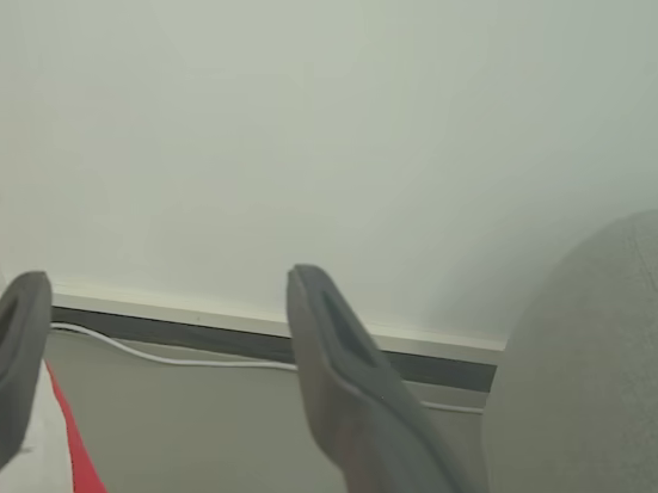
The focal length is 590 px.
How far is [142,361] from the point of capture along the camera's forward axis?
2.409 feet

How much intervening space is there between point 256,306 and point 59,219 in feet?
0.864

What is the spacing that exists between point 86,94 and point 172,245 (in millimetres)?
203

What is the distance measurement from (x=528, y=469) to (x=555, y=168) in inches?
10.79

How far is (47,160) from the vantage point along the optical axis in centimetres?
61.0

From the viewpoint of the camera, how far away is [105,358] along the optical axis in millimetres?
729

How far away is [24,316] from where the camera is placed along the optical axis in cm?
8.7

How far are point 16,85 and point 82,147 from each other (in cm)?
9.6

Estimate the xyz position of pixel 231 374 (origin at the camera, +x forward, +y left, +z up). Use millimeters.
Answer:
(736, 121, -160)

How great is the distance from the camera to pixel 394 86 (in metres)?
0.548

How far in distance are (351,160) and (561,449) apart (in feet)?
1.004

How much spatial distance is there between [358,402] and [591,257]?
0.401m

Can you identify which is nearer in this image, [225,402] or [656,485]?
[656,485]

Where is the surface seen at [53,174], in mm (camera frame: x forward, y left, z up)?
(620, 310, 83)

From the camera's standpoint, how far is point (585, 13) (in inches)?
20.01

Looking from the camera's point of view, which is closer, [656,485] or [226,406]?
[656,485]

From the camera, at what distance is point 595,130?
0.567 meters

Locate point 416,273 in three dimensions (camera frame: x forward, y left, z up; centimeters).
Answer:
(67.5, -8.7, -2.9)

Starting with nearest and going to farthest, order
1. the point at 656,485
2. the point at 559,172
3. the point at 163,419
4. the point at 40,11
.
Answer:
the point at 656,485, the point at 40,11, the point at 559,172, the point at 163,419

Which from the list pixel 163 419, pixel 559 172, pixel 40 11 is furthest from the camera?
pixel 163 419

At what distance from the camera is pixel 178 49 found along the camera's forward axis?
1.737 ft

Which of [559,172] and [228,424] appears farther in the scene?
[228,424]

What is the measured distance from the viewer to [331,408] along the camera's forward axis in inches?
3.42
